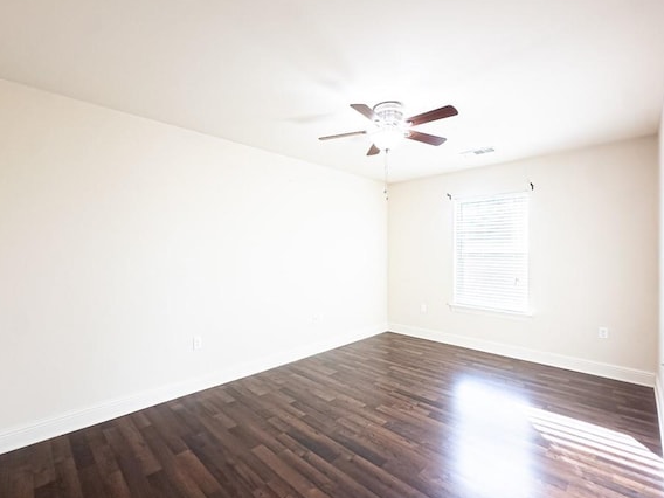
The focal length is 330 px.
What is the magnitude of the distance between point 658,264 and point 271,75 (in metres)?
3.90

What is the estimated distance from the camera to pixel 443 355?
4253 millimetres

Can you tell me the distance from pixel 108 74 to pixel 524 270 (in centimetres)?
462

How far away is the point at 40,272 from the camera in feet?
7.53

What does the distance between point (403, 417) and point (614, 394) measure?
83.0 inches

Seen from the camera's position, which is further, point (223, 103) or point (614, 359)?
point (614, 359)

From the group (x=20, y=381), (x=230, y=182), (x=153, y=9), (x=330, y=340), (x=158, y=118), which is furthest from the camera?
(x=330, y=340)

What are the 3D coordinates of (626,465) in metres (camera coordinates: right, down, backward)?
(1.81, 1.35, -2.10)

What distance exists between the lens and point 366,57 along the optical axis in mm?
2032

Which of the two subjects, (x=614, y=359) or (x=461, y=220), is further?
(x=461, y=220)

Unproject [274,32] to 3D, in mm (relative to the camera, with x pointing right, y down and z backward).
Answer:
(-315, -1158, -1797)

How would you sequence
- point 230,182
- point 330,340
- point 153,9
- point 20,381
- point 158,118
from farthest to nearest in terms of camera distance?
point 330,340
point 230,182
point 158,118
point 20,381
point 153,9

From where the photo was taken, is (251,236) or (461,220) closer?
(251,236)

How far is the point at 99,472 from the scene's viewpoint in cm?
194

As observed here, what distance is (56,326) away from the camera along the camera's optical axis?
2.36m

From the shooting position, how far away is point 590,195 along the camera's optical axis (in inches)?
149

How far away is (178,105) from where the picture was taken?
2634mm

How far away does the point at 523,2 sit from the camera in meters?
1.63

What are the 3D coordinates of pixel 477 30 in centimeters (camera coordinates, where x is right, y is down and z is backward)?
(76, -114, -182)

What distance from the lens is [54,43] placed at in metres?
1.83

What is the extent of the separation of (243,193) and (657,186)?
4126 mm

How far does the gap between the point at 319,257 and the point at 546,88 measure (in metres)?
2.89

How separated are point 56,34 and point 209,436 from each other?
8.79 feet
